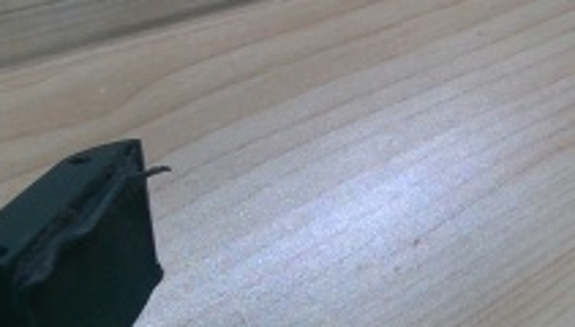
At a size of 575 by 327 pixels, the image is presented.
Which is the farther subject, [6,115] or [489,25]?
[489,25]

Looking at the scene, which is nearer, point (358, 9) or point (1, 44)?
point (1, 44)

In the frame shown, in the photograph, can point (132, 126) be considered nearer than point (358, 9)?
Yes

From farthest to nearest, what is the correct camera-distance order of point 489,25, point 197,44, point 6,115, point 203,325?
point 489,25 > point 197,44 > point 6,115 > point 203,325

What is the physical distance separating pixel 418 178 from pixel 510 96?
0.05 metres

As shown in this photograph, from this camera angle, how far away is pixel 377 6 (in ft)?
0.65

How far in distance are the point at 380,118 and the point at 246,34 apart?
4.8 centimetres

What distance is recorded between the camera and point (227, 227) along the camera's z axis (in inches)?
5.85

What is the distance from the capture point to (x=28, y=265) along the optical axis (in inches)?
2.78

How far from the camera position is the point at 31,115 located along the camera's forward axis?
159mm

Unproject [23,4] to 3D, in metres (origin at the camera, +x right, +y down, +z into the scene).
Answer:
(-0.074, -0.045, 0.178)

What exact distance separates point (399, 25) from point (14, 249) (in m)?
0.15

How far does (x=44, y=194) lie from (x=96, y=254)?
1.0 centimetres

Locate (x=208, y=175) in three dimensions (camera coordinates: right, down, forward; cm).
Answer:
(-2.0, 0.3, 15.6)

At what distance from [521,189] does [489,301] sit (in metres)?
0.04

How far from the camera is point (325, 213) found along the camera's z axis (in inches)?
6.05

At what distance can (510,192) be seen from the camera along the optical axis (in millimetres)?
164

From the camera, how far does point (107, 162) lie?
9.2cm

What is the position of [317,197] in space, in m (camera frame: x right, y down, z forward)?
(0.008, 0.009, 0.156)

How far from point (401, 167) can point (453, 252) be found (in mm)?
28

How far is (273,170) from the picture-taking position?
15.9cm

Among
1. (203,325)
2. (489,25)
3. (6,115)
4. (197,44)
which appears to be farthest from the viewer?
(489,25)

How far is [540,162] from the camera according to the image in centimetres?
17.1
